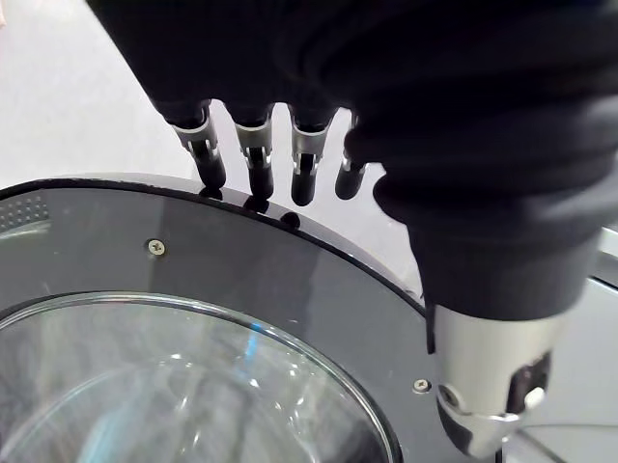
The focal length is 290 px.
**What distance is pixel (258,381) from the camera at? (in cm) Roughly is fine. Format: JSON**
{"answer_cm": 21}

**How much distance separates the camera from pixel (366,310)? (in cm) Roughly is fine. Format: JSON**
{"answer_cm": 17}

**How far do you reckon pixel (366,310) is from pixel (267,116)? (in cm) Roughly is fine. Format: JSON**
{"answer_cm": 12}

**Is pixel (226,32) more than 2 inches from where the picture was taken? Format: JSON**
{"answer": true}

